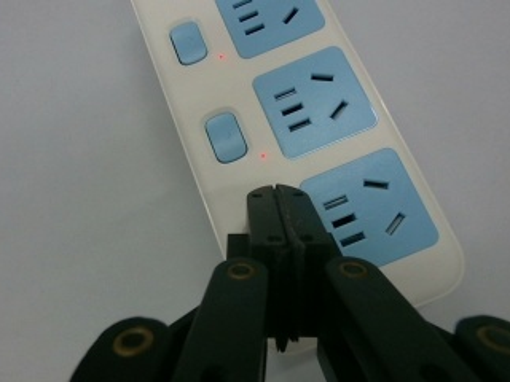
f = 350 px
How wide does the blue switch at pixel (225, 134) measure?

1.1 centimetres

What's the z-distance of the power strip from the camera?
A) 31.8 centimetres
B) 12.1 centimetres
C) 19.6 centimetres
D) 7.4 centimetres

B)

I'd like the distance from the camera to the blue switch at pixel (225, 134).
A) 20.7 centimetres
B) 59.5 centimetres
C) 12.2 centimetres
D) 35.1 centimetres

C)

